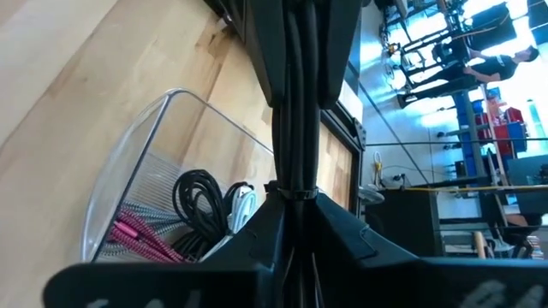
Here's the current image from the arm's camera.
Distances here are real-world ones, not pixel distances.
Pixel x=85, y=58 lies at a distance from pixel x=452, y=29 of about 457 cm.
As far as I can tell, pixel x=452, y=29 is 368 cm from the camera.
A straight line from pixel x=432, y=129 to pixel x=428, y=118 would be 23 cm long.
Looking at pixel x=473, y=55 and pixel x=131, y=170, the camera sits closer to pixel x=131, y=170.
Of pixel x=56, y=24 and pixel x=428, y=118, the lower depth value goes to pixel x=56, y=24.
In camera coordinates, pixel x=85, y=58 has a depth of 26 cm.
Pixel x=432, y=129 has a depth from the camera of 417 cm.
